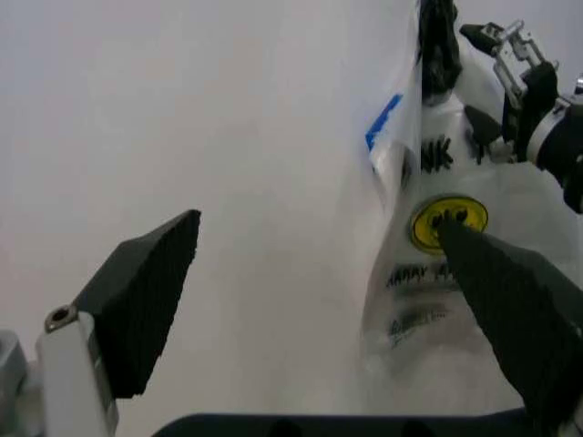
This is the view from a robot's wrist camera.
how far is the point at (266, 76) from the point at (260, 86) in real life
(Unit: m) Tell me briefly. Close to 0.013 m.
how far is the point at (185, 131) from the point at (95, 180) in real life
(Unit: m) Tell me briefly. Close to 0.130 m.
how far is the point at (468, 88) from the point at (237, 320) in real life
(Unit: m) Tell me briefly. Close to 0.413 m.
